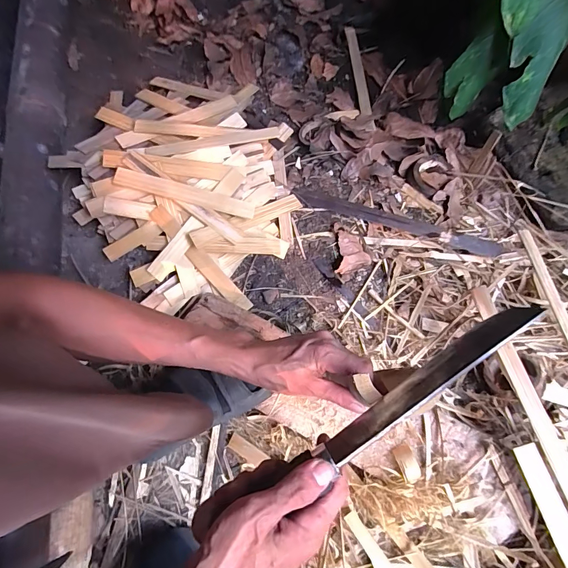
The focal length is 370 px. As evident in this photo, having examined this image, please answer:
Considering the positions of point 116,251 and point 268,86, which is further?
point 268,86

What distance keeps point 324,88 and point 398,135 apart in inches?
8.00

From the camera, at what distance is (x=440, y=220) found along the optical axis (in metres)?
0.677

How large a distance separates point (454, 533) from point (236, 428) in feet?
1.023

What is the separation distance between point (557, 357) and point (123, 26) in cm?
117.1

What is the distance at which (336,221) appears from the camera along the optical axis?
0.668 meters

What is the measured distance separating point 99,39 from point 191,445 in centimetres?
92.2

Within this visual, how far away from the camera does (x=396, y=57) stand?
0.828 meters

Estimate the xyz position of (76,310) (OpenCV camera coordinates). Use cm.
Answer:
(-19.7, 2.5, 34.7)

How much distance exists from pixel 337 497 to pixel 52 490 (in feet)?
0.642

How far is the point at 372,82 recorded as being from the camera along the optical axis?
80.5 centimetres

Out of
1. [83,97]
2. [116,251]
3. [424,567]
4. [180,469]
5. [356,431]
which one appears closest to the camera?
[356,431]

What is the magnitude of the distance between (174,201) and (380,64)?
586 millimetres

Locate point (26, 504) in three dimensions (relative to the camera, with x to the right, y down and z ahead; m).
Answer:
(-0.150, 0.128, 0.213)

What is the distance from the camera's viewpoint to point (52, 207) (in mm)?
609

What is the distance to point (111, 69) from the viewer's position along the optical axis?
0.853 meters

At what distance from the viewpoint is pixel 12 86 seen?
2.143 ft

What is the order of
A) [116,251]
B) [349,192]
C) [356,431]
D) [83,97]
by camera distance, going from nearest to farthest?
[356,431], [116,251], [349,192], [83,97]

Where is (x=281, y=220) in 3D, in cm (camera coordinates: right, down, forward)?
(-0.4, -11.6, 66.7)

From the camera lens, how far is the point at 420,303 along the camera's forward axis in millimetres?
598

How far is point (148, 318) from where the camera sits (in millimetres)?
372

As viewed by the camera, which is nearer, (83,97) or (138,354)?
(138,354)

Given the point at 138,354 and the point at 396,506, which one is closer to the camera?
the point at 138,354
